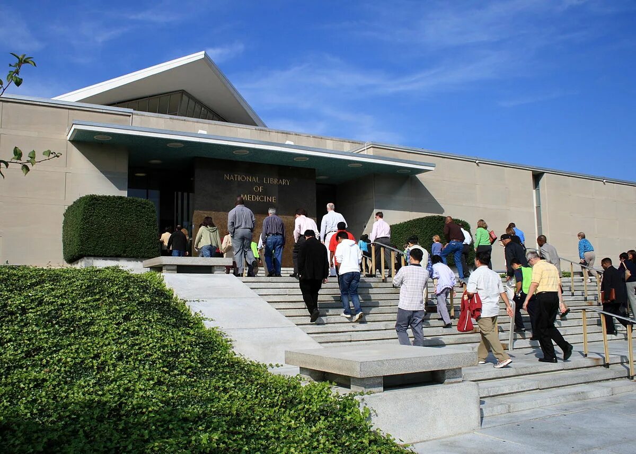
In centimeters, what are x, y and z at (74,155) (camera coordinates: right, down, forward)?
(-647, -190, 1506)

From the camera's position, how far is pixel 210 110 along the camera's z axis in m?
24.6

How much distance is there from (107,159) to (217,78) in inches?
309

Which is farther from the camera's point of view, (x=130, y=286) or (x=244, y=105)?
(x=244, y=105)

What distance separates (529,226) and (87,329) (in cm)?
1867

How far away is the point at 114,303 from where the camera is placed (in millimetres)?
7594

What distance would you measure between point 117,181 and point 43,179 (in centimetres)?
183

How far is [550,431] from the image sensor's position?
5.48 m

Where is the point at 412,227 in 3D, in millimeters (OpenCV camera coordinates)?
(2839, 24, 17078)

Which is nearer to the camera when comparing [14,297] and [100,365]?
[100,365]

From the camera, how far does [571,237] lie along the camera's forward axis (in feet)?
75.5

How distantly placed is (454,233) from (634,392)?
7260 millimetres

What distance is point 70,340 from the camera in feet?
21.0

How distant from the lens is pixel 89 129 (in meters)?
14.0

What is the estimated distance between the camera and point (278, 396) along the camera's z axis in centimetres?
531

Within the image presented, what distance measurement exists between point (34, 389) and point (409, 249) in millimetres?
8181

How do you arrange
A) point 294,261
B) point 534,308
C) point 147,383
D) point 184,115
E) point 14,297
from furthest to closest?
point 184,115 → point 294,261 → point 534,308 → point 14,297 → point 147,383

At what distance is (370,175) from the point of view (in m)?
19.3

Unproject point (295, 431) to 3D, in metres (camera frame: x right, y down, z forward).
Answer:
(-0.19, 1.68, 4.65)

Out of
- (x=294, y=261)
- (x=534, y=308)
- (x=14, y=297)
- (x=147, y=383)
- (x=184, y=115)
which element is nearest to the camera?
(x=147, y=383)

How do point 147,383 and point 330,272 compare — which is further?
point 330,272

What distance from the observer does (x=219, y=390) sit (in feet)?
18.4

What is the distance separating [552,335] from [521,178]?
14.9 m
